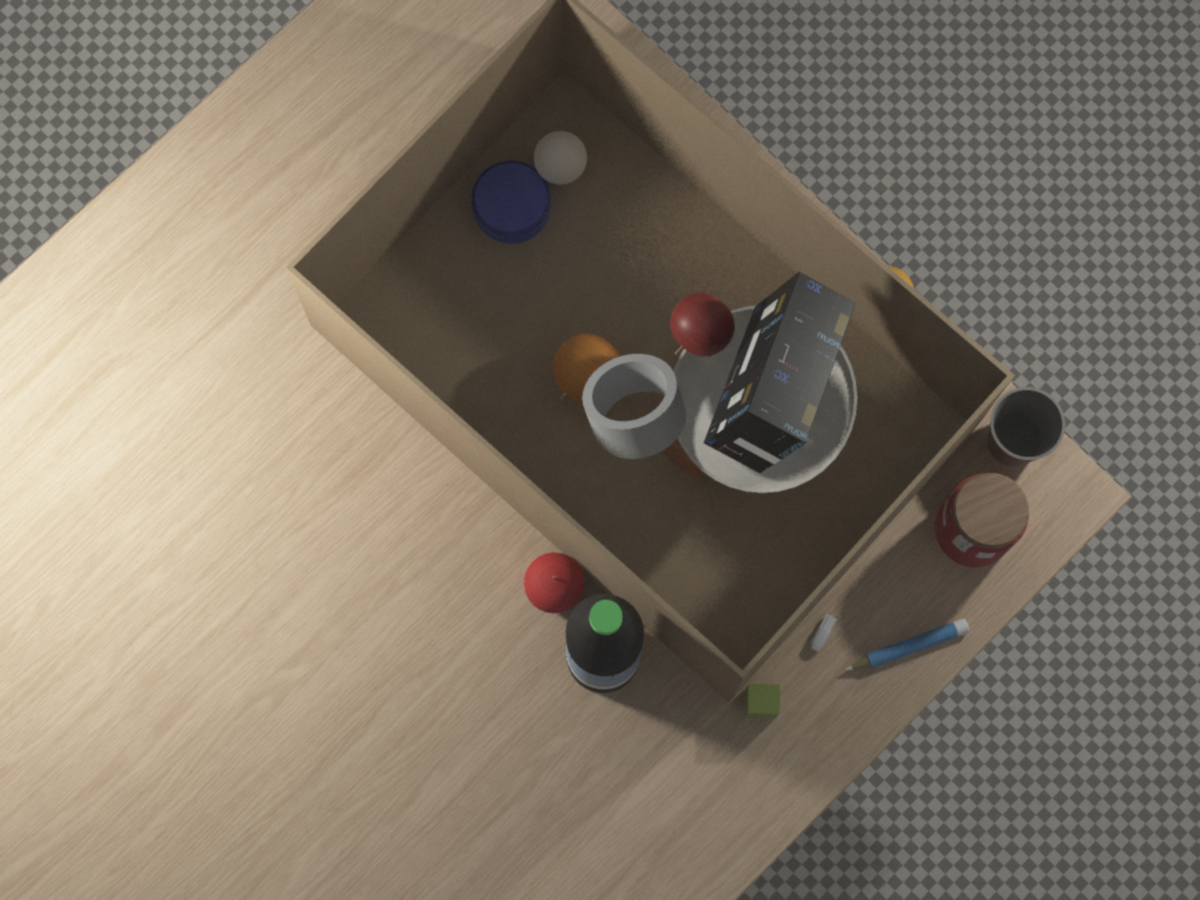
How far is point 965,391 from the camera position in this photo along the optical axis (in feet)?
8.04

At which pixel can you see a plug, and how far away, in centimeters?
[822,633], 246.7 centimeters

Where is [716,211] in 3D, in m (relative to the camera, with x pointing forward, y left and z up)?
(2.573, -0.126, 0.259)

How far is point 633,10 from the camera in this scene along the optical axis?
333.6cm

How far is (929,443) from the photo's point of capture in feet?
8.27

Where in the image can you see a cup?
(1025, 426)

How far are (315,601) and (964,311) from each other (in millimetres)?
1157

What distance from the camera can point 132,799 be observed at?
2439 mm

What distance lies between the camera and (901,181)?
328.6 cm

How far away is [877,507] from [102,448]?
823 mm

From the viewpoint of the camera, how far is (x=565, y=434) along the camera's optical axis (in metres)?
2.52

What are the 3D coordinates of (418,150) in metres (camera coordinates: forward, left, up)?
(2.388, 0.183, 0.301)

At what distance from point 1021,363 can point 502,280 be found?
3.153 ft

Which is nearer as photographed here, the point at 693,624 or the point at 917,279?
the point at 693,624

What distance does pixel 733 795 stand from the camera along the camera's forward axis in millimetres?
2445

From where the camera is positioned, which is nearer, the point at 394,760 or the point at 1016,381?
the point at 394,760

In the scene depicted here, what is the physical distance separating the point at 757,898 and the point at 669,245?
0.96m

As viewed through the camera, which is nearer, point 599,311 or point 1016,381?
point 599,311

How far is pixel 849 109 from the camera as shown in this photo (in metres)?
3.31
